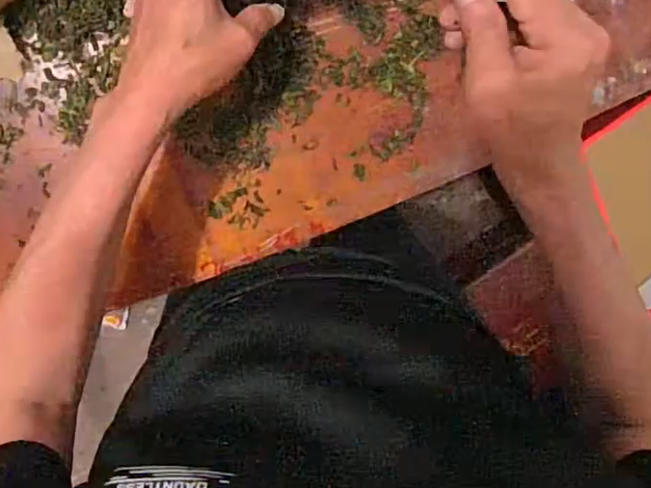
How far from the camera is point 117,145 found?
1.080 ft

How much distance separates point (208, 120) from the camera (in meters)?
0.47

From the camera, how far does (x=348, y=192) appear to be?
509 mm

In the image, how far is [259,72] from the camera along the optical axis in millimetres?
466

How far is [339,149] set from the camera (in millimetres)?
497

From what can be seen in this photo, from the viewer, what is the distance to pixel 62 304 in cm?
32.7

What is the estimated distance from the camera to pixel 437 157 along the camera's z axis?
0.51 meters

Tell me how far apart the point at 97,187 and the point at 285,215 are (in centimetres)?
20.5

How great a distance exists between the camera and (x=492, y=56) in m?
0.27

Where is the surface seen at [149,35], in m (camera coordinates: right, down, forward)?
(-0.107, -0.129, 0.338)

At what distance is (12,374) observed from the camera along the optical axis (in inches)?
12.50

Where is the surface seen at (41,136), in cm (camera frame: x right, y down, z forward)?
(-24.3, -9.0, 46.2)

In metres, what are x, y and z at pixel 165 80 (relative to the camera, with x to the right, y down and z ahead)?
(-0.094, -0.097, 0.331)
